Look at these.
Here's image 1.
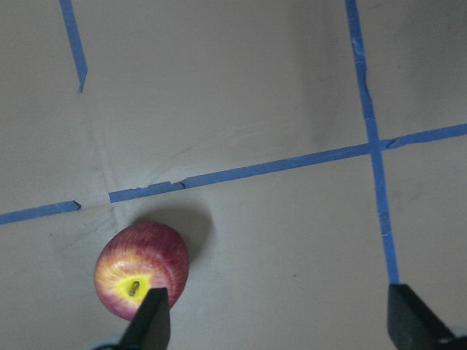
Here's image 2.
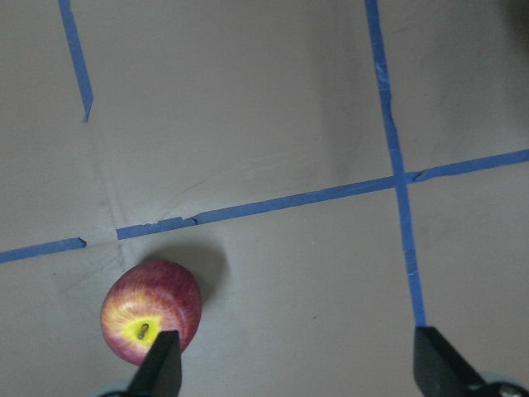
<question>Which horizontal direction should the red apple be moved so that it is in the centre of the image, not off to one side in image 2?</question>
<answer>right</answer>
